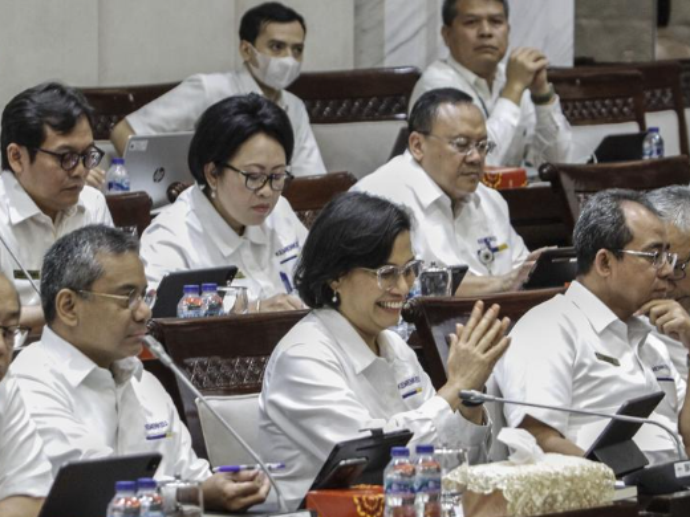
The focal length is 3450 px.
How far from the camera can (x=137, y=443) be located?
7.12m

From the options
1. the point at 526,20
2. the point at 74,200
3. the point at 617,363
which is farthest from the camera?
the point at 526,20

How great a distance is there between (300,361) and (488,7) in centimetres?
721

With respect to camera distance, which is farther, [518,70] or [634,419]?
[518,70]

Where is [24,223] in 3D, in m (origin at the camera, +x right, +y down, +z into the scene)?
(-0.90, -0.10, 9.70)

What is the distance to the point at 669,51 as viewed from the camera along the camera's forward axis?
1797 centimetres

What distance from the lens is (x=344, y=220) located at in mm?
7461

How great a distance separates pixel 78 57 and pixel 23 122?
14.6 feet

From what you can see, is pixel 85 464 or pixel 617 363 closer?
pixel 85 464

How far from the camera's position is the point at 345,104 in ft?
47.8

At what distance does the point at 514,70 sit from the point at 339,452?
7.98 metres

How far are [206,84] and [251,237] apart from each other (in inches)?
130

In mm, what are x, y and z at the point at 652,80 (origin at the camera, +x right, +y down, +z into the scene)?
(1431, -832, 16065)

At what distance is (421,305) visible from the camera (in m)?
8.01

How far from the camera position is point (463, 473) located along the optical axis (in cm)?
613

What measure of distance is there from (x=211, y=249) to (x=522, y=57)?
13.1 ft

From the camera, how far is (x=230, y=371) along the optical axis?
308 inches

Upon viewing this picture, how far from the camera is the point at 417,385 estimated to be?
7678 millimetres

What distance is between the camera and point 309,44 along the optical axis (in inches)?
607

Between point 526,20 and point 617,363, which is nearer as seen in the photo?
point 617,363

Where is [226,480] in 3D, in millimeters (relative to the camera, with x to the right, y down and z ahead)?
(-226, 423, 6569)

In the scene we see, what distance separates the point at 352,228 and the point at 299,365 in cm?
36

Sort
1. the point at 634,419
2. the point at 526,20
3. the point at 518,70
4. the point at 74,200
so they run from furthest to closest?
the point at 526,20 > the point at 518,70 > the point at 74,200 > the point at 634,419
